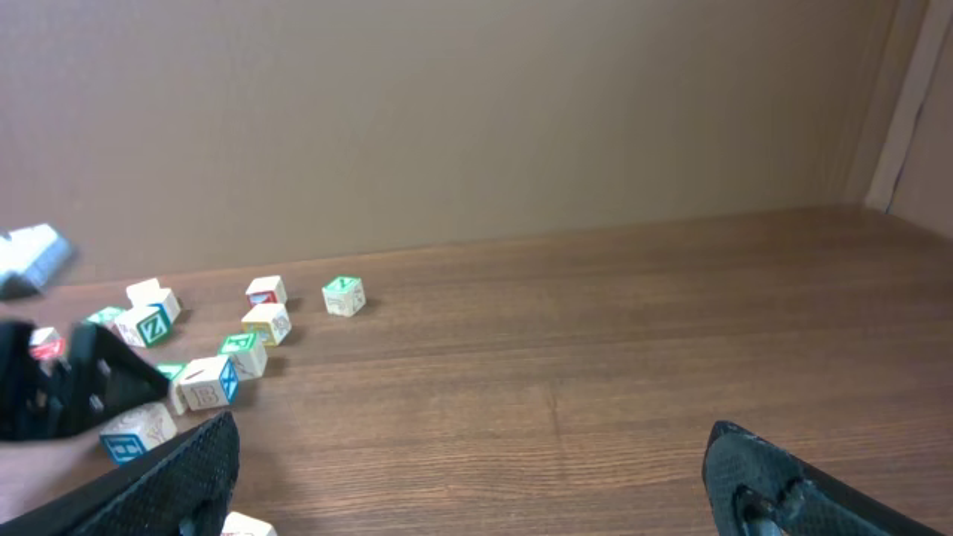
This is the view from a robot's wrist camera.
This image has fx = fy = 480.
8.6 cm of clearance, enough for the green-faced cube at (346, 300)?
yes
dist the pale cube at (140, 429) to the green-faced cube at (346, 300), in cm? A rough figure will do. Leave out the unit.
20
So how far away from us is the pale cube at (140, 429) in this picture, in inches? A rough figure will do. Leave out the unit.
13
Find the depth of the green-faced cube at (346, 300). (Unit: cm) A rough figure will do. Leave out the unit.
49
